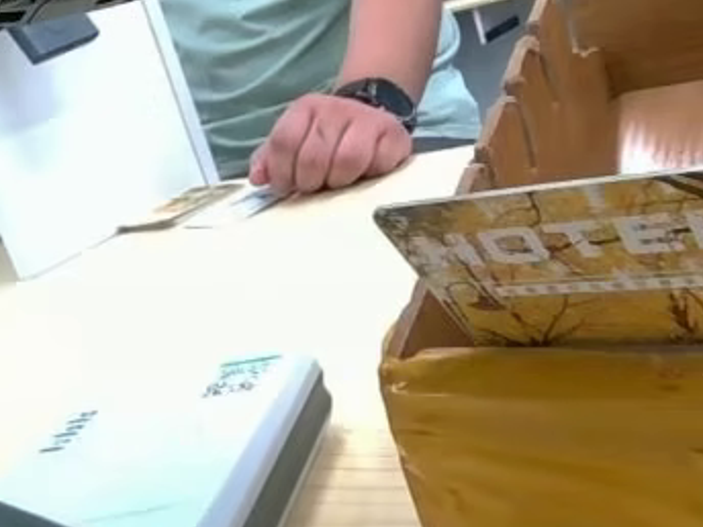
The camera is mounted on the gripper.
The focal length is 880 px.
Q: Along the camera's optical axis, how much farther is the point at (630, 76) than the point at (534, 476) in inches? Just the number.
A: 4.3
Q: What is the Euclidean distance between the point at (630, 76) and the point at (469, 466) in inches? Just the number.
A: 6.0
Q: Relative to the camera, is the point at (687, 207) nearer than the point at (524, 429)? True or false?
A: True
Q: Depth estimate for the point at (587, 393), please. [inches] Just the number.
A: 5.3
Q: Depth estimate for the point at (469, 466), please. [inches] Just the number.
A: 6.0
